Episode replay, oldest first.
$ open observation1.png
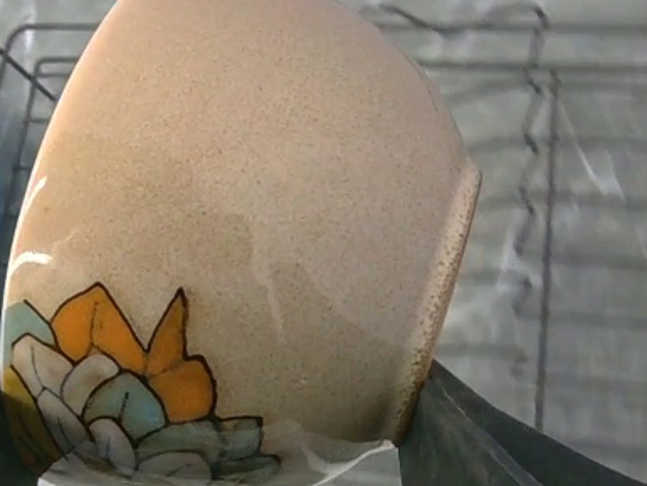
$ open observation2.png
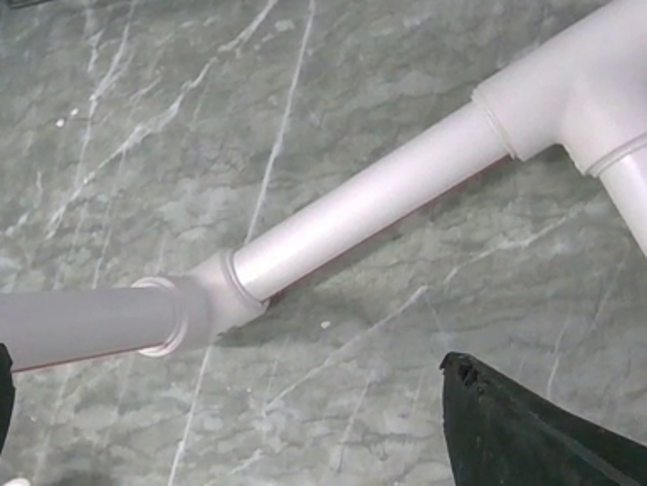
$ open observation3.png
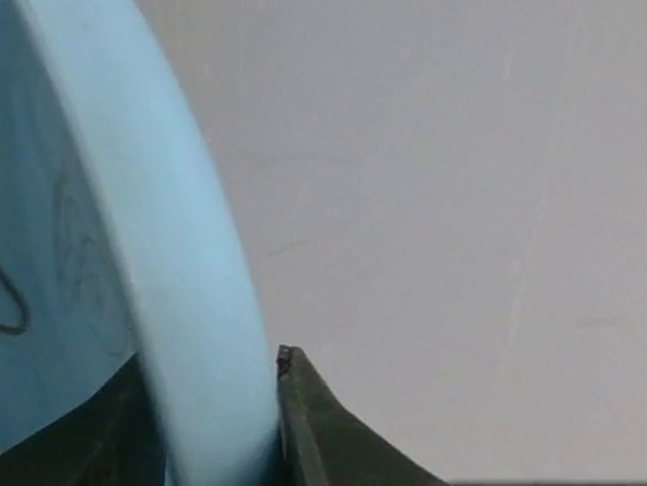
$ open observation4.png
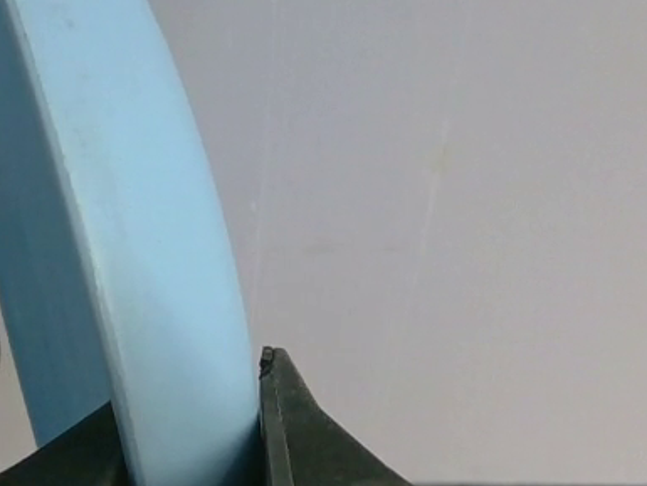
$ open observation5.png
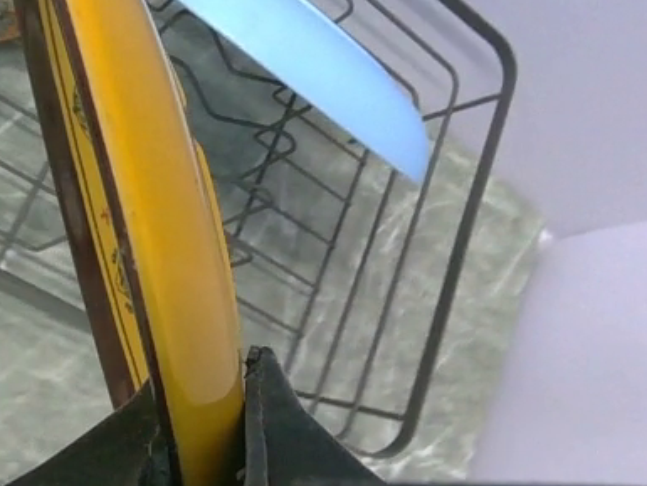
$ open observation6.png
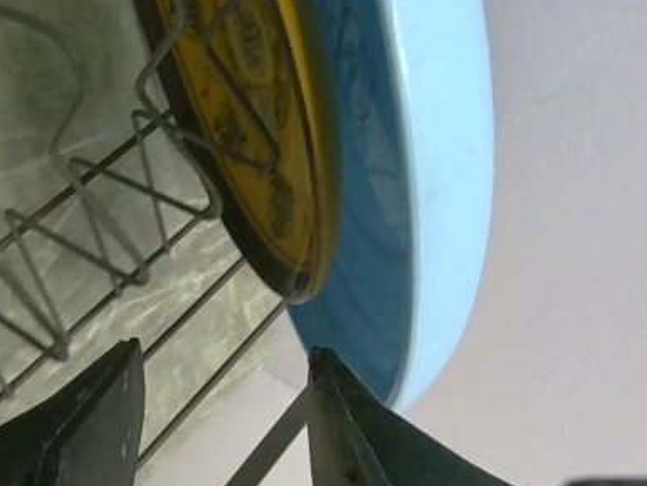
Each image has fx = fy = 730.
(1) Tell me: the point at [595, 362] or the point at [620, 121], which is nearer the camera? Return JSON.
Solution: {"estimate": "point at [620, 121]"}
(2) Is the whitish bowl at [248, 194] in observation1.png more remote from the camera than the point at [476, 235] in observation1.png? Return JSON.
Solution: {"estimate": false}
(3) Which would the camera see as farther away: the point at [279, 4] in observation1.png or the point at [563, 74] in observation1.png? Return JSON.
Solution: {"estimate": "point at [563, 74] in observation1.png"}
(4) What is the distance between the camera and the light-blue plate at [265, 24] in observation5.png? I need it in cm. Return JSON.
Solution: {"estimate_cm": 26.3}
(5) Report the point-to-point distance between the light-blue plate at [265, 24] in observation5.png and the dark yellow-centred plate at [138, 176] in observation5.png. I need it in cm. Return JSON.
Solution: {"estimate_cm": 18.7}
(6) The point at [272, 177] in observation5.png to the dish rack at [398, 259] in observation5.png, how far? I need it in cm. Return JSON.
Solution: {"estimate_cm": 11.0}
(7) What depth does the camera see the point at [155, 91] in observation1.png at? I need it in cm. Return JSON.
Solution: {"estimate_cm": 10.6}
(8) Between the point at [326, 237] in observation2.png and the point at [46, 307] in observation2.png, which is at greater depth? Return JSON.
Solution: {"estimate": "point at [326, 237] in observation2.png"}
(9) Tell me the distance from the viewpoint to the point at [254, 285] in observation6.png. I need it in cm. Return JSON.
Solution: {"estimate_cm": 44.9}
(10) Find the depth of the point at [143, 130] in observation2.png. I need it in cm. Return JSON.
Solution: {"estimate_cm": 35.8}
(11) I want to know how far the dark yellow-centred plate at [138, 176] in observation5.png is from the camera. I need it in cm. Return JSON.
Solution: {"estimate_cm": 8.9}
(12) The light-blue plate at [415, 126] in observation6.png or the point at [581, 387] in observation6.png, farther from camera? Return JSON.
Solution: {"estimate": "point at [581, 387] in observation6.png"}
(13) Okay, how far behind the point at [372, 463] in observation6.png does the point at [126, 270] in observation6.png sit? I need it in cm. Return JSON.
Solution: {"estimate_cm": 24.3}
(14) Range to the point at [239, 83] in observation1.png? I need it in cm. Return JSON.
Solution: {"estimate_cm": 10.9}
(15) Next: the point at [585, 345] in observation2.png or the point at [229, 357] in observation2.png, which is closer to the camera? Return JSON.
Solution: {"estimate": "point at [585, 345] in observation2.png"}
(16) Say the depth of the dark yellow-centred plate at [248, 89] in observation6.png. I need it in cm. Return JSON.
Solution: {"estimate_cm": 21.9}
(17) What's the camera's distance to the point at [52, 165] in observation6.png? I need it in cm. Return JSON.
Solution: {"estimate_cm": 26.9}
